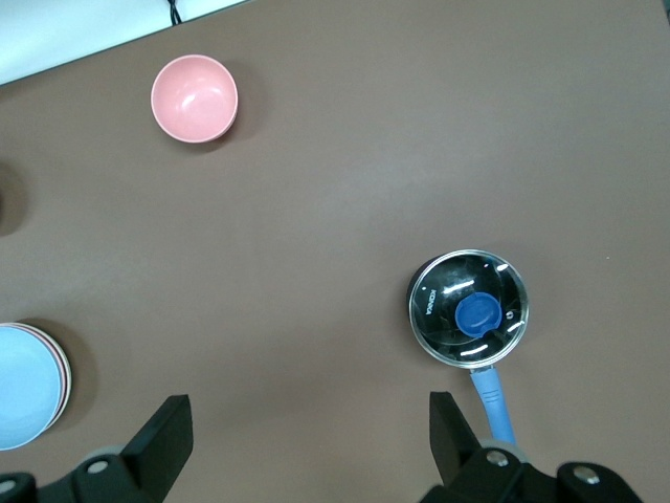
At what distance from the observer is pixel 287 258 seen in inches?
26.39

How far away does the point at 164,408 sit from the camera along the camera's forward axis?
136 millimetres

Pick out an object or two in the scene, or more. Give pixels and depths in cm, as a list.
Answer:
- pot (469, 309): 54.2 cm

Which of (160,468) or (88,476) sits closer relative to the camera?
(88,476)

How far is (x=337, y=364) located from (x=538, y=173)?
0.45m

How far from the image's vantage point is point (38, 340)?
25.71 inches

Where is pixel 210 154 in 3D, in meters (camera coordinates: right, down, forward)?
(-0.210, -0.163, 0.669)

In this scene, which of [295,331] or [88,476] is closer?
[88,476]

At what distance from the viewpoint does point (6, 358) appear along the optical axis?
657 millimetres

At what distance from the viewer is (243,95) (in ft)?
2.17

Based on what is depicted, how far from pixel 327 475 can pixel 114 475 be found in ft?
2.16

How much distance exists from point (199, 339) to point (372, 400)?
308mm

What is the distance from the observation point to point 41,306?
0.69m

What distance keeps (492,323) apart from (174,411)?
1.584ft

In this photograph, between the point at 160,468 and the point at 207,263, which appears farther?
the point at 207,263

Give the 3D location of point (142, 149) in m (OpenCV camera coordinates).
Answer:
(-0.326, -0.174, 0.674)

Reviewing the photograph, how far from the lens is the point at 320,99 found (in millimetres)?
657

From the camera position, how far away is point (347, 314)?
2.198 ft
